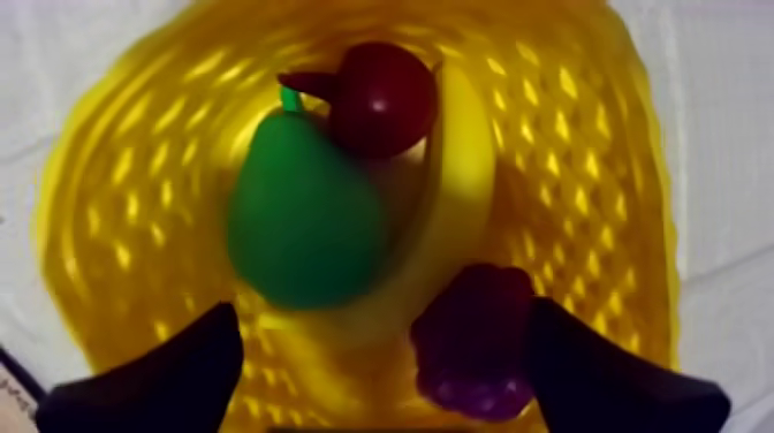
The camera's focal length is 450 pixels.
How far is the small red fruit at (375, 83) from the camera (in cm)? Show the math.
Physical span ~ 4.1 cm
Endpoints: (329, 127), (409, 52)
Span in the image = sqrt((409 - 329)**2 + (127 - 52)**2) = 110 px
Depth = focal length * physical span / span in the image = 450 * 4.1 / 110 = 16.8 cm
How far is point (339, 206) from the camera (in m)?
0.16
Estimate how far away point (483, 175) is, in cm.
18.1
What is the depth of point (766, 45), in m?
0.20
